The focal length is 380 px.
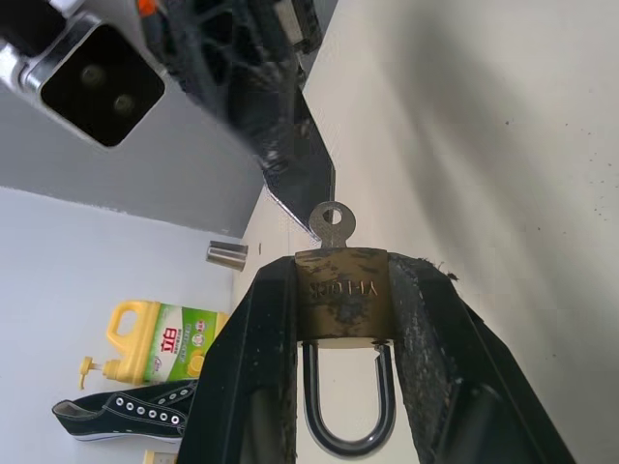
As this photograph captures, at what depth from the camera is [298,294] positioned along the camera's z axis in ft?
0.30

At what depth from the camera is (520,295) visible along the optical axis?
149mm

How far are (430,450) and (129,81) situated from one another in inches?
6.34

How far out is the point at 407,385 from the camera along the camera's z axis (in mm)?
78

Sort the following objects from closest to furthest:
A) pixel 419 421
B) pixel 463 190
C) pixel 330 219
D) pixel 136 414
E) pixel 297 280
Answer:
1. pixel 419 421
2. pixel 297 280
3. pixel 330 219
4. pixel 463 190
5. pixel 136 414

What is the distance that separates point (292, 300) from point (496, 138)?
0.489ft

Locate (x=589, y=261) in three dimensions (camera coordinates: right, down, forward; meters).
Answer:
(0.095, 0.010, 0.126)

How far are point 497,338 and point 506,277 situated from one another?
0.10m

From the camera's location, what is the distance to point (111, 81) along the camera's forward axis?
5.84 inches

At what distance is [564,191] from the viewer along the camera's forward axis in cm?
14.0

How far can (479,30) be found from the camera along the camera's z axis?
0.21 meters

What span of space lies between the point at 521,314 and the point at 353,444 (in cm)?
9.2

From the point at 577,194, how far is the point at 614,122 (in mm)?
26

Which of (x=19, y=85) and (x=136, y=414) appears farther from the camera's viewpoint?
(x=136, y=414)

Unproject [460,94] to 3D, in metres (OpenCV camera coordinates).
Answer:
(0.087, -0.079, 0.215)

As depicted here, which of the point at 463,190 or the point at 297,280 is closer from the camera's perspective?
the point at 297,280

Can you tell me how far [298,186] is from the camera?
0.12 meters

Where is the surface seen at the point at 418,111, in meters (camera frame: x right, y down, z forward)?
(0.074, -0.081, 0.254)

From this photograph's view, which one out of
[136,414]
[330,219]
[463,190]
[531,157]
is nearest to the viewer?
[330,219]

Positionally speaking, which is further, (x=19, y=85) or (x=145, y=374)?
(x=145, y=374)

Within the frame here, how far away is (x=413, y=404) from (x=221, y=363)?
39mm

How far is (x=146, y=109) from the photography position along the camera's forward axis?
0.16 metres

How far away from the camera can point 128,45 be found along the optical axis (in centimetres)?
14.0
